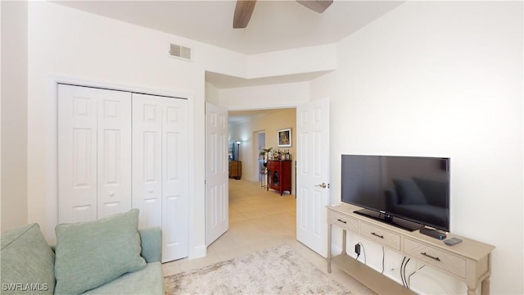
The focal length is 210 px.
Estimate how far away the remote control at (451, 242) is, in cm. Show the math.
Opposite edges: (444, 243), (461, 239)
Physical size across the view ≈ 11.7 cm
Size in pixels = sqrt((461 - 444)^2 + (243 - 239)^2) = 17 px
Distance = focal length * physical size / size in pixels = 210 * 11.7 / 17 = 144.5 cm
